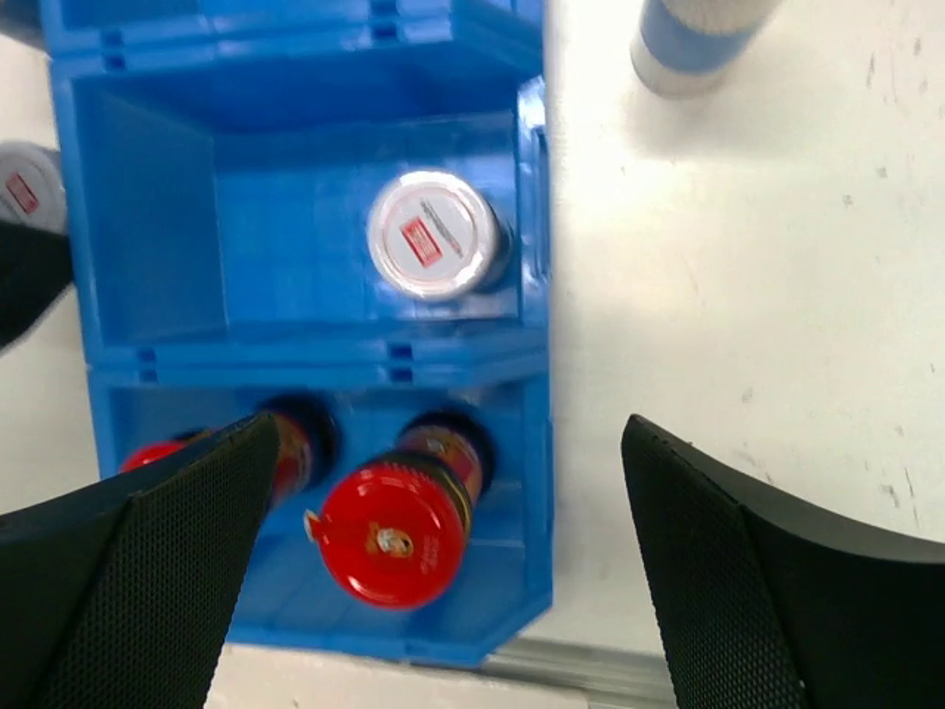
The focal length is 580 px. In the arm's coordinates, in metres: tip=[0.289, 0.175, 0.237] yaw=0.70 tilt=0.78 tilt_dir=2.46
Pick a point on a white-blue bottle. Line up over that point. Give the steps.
White-blue bottle: pixel (694, 36)
Where the gripper would land: (514, 362)
Error right in the image ≈ 0.077 m
Error up in the image ≈ 0.149 m
Image right, in the arm's axes = (cos(yaw), sin(yaw)) = (cos(0.70), sin(0.70)) = (0.765, 0.644)
Image up, in the arm's axes = (-sin(yaw), cos(yaw)) = (-0.644, 0.765)
Move = error right × image right + error up × image up = 0.077 × (0.765, 0.644) + 0.149 × (-0.644, 0.765) = (-0.037, 0.164) m
New position = tip + move = (0.289, 0.175) + (-0.037, 0.164) = (0.252, 0.339) m
Distance to move = √((-0.037)² + 0.164²) = 0.168 m
Lined up before moving (within 0.02 m)? 0.168 ≥ 0.02, so no
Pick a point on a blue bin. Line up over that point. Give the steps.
Blue bin: pixel (149, 194)
Where the gripper would land: (514, 362)
Error right in the image ≈ -0.212 m
Error up in the image ≈ 0.088 m
Image right, in the arm's axes = (cos(yaw), sin(yaw)) = (cos(0.70), sin(0.70)) = (0.765, 0.644)
Image up, in the arm's axes = (-sin(yaw), cos(yaw)) = (-0.644, 0.765)
Move = error right × image right + error up × image up = -0.212 × (0.765, 0.644) + 0.088 × (-0.644, 0.765) = (-0.219, -0.069) m
New position = tip + move = (0.289, 0.175) + (-0.219, -0.069) = (0.070, 0.106) m
Distance to move = √((-0.219)² + (-0.069)²) = 0.230 m
Lined up before moving (within 0.02 m)? 0.230 ≥ 0.02, so no
